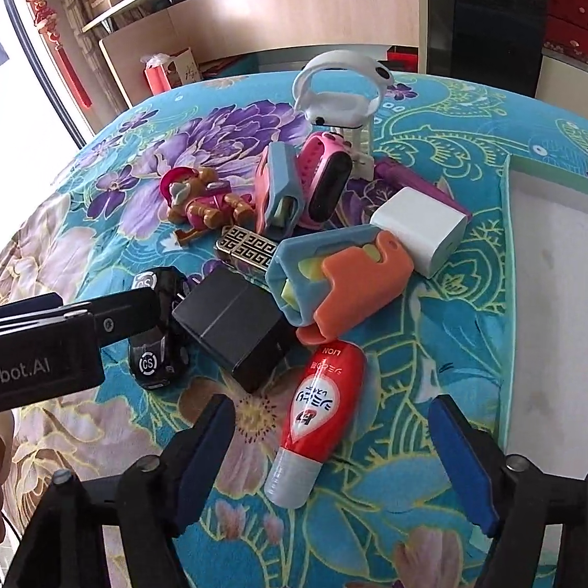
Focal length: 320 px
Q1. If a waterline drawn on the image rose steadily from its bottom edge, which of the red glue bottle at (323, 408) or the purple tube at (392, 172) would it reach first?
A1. the red glue bottle

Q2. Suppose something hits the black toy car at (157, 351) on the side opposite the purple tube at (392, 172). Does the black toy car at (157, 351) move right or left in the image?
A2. right

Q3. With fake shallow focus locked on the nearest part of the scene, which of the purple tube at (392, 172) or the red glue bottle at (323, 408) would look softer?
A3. the purple tube

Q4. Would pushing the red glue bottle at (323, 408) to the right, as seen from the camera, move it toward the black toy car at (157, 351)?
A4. no

